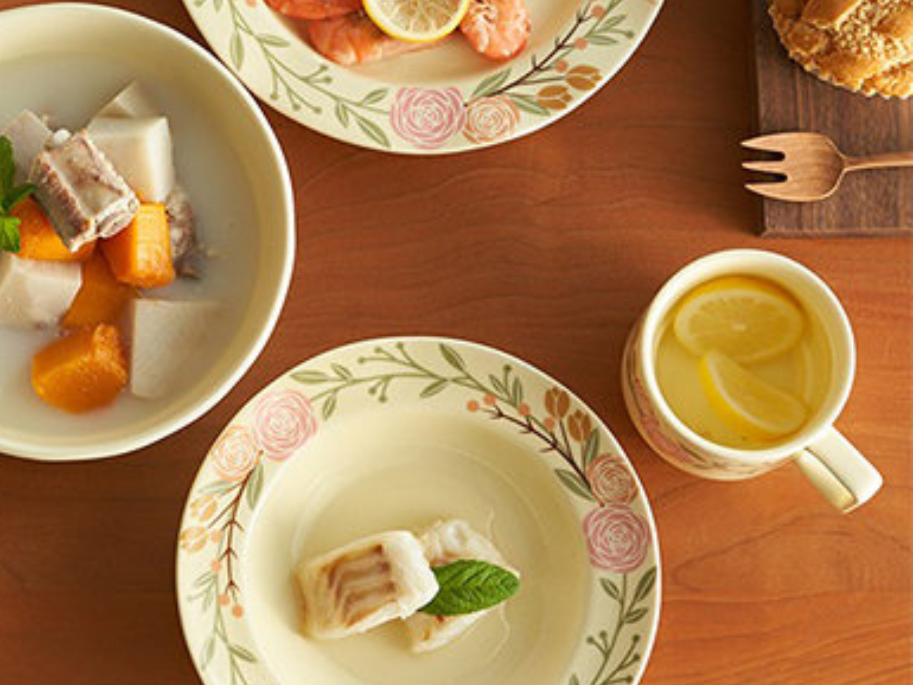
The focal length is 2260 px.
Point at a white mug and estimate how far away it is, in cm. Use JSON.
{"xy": [800, 446], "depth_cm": 104.3}
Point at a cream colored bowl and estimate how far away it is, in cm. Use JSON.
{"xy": [69, 91], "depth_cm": 107.8}
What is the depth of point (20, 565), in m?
1.073
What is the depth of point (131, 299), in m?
1.063
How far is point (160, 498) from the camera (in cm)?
107.9
